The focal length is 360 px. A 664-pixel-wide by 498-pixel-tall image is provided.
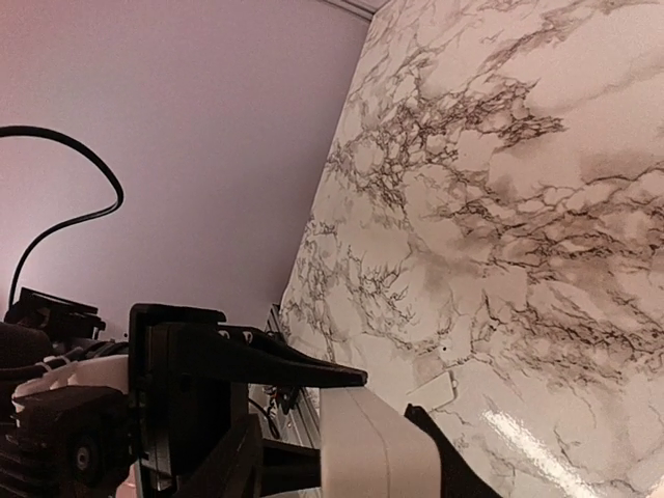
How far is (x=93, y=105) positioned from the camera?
614 mm

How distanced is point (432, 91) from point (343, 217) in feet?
0.776

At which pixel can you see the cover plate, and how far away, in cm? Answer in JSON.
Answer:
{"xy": [435, 392], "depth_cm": 26.0}

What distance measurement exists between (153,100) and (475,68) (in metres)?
0.630

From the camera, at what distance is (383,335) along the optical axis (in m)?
0.361

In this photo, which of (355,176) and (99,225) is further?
(99,225)

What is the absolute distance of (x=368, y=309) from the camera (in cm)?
40.6

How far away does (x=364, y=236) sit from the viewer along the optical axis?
46.6 centimetres

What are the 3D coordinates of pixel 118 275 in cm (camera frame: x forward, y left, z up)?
(70.8, 45.8, -6.4)

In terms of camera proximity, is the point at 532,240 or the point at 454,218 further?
the point at 454,218

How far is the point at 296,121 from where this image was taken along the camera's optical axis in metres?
0.742

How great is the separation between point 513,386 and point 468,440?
54mm

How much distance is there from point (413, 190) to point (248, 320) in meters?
0.577

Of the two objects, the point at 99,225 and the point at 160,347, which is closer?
the point at 160,347

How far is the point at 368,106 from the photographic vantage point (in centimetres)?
56.4

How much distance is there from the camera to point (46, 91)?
57.0cm

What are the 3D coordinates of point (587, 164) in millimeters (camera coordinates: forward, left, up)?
(179, -166, 52)

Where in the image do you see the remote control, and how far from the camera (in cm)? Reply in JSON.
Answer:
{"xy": [384, 447], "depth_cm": 6.4}

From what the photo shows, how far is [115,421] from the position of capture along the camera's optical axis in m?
0.095
